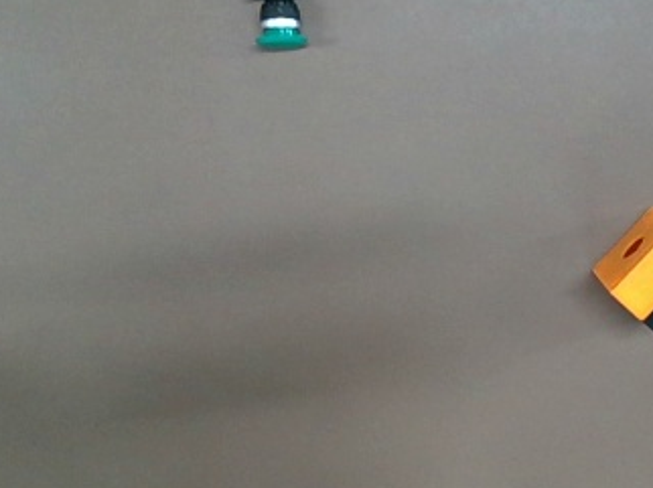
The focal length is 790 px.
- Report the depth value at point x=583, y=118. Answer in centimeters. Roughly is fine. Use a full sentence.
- The depth of point x=583, y=118 is 60 centimeters.
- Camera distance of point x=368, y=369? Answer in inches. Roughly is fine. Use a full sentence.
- Relative to the camera, point x=368, y=369 sits at a depth of 26 inches.
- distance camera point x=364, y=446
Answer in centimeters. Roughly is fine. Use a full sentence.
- In camera coordinates, point x=364, y=446 has a depth of 68 centimeters.
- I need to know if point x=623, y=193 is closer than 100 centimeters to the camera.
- yes
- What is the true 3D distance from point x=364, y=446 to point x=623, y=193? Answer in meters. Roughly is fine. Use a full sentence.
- The direct distance between point x=364, y=446 and point x=623, y=193 works out to 0.31 meters.
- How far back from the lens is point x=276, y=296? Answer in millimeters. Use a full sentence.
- Relative to the camera, point x=276, y=296 sits at a depth of 660 millimeters.
